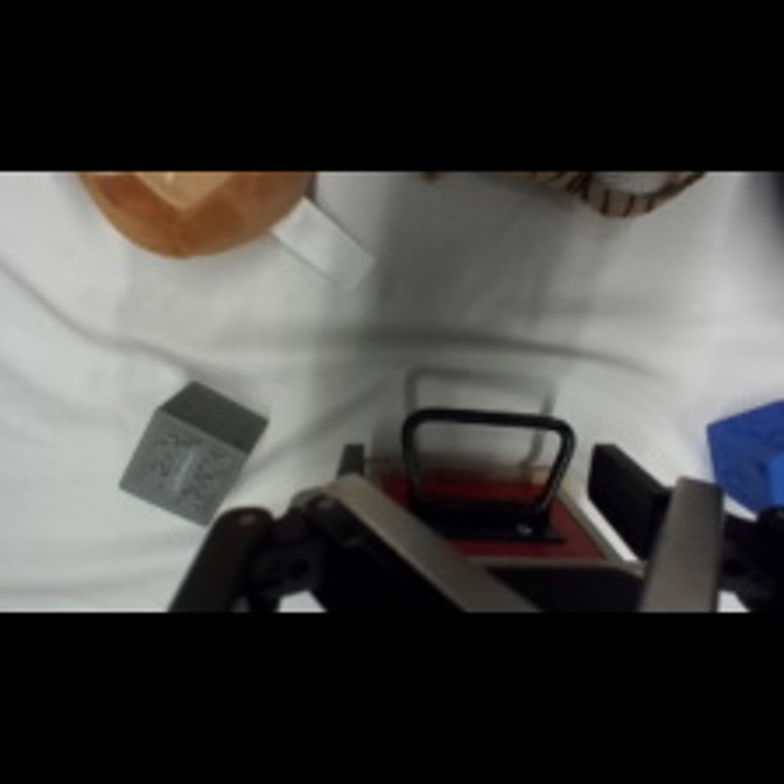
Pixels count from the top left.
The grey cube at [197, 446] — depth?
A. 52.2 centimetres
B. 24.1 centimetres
B

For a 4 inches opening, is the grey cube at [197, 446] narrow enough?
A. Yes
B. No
A

